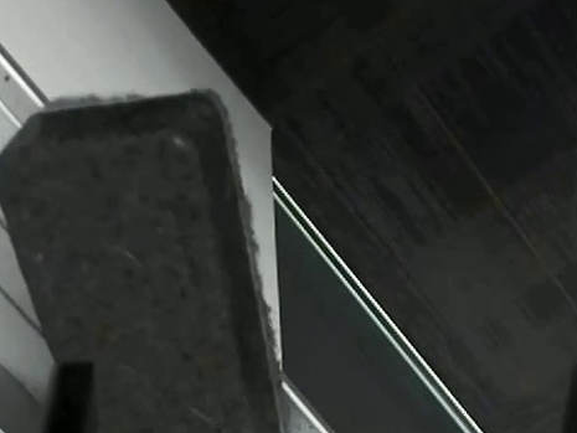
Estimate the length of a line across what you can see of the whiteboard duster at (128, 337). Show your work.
True size ≈ 5.5 cm
Opposite edges: (51, 353), (266, 309)
Size in pixels = √((266 − 51)² + (353 − 309)²) = 219 px
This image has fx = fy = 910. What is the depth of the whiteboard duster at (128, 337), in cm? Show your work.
Depth = focal length × true size ÷ size in pixels = 910 × 5.5 ÷ 219 = 22.9 cm
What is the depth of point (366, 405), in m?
1.492
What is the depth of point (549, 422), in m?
1.474
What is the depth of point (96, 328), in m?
0.224
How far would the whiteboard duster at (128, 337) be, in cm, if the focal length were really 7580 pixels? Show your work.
Depth = focal length × true size ÷ size in pixels = 7580 × 5.5 ÷ 219 = 190.4 cm
